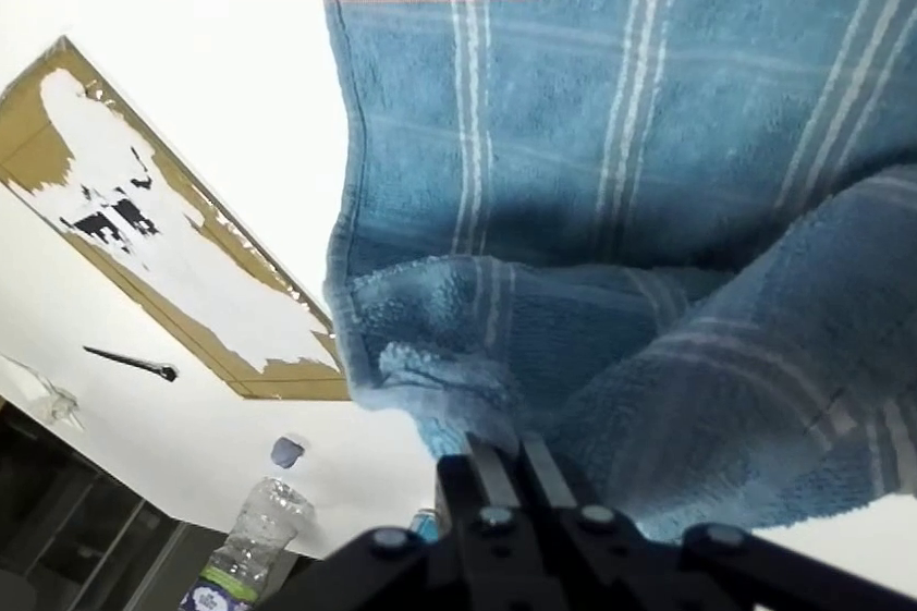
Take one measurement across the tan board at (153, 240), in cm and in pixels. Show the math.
Real size ≈ 29.2 cm
Opposite edges: (9, 87), (301, 399)
Size in the image = √((301 - 9)² + (399 - 87)²) = 427 px
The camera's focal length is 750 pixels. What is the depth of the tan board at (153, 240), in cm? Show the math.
Distance = focal length × real size / size in the image = 750 × 29.2 / 427 = 51.3 cm
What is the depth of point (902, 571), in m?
0.392
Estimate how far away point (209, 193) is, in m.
0.420
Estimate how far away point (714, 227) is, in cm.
25.9
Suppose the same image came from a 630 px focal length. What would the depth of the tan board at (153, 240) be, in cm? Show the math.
Distance = focal length × real size / size in the image = 630 × 29.2 / 427 = 43.1 cm
